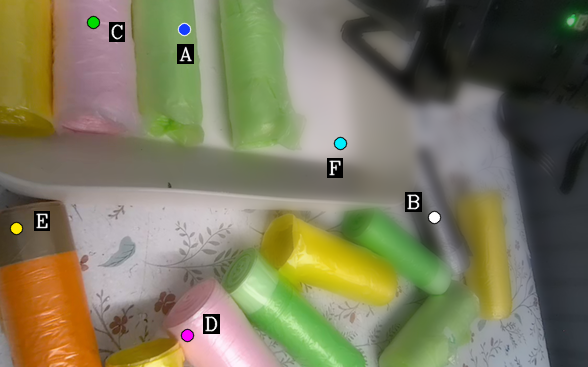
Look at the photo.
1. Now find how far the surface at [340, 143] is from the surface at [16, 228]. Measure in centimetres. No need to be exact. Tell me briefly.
Looks like 32 centimeters.
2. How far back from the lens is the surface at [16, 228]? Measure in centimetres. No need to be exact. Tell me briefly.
17 centimeters.
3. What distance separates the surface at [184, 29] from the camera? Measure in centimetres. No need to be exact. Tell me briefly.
Estimated at 26 centimeters.
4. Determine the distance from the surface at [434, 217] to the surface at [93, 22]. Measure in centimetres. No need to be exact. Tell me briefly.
roughly 39 centimeters
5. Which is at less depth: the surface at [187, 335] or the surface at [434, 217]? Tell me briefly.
The nearer one is the surface at [187, 335].
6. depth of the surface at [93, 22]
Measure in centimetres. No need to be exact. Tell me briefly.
Depth: 21 centimeters.
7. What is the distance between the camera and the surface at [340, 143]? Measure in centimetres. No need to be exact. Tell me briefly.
Roughly 41 centimeters from the viewpoint.
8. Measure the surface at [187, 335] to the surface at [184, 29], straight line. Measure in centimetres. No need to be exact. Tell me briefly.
The distance is about 20 centimeters.
